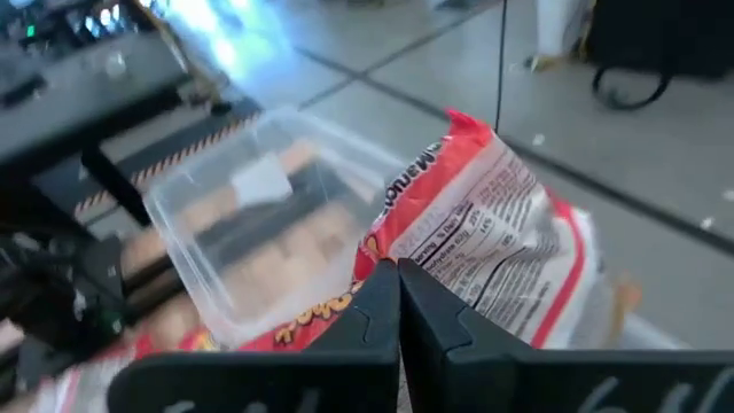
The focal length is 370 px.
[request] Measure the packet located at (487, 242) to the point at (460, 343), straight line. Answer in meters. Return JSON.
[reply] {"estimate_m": 0.063}
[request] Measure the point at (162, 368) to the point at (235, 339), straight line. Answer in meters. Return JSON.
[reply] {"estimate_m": 0.217}
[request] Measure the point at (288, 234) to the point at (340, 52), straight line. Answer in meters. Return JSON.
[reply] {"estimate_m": 3.034}
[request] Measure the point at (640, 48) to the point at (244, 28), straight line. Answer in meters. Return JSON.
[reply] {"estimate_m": 4.037}
